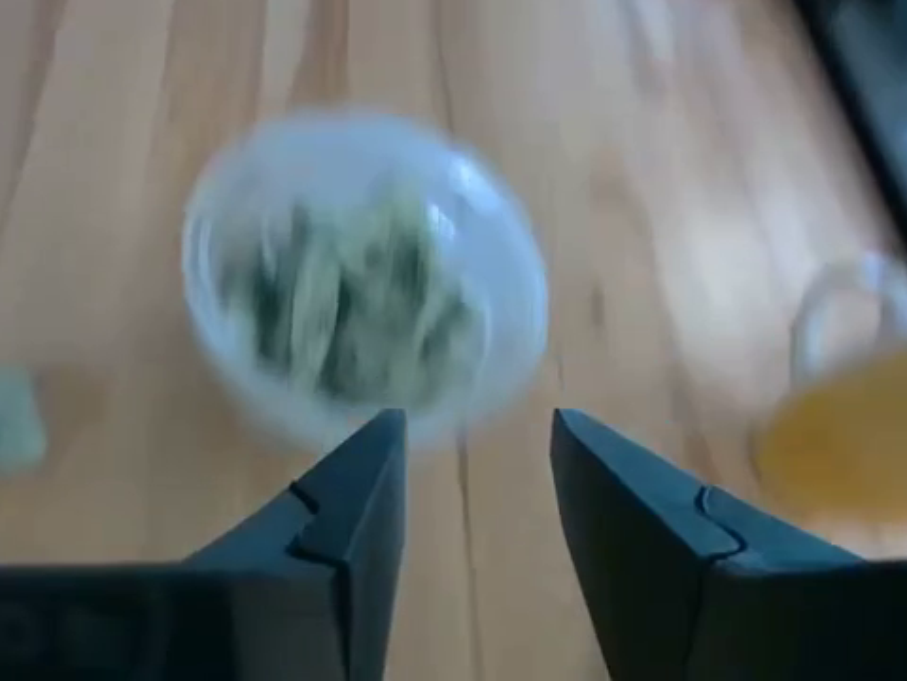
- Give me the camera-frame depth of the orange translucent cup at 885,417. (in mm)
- 237mm.
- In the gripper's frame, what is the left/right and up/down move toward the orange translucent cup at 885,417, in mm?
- 164mm right, 56mm down.
